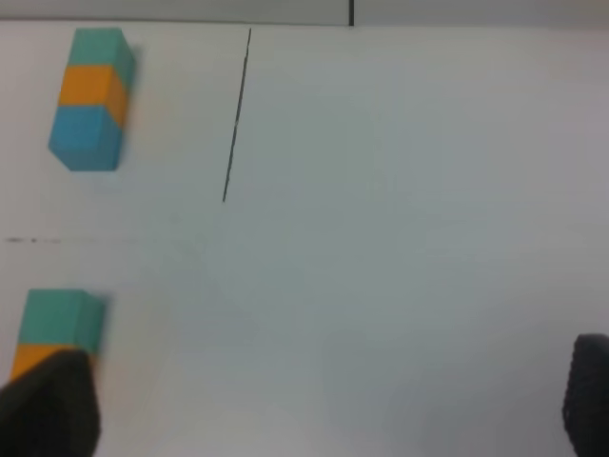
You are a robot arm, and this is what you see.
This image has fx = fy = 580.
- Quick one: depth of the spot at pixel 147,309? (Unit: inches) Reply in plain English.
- The spot at pixel 147,309 sits 17.8 inches from the camera.
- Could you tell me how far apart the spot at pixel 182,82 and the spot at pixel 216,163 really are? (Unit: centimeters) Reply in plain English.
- Taking depth into account, the spot at pixel 182,82 and the spot at pixel 216,163 are 9.4 centimeters apart.
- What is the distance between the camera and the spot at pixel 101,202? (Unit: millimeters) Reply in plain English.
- The range from the camera to the spot at pixel 101,202 is 491 millimeters.
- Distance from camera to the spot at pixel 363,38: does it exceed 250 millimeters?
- Yes
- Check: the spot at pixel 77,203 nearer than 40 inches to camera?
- Yes
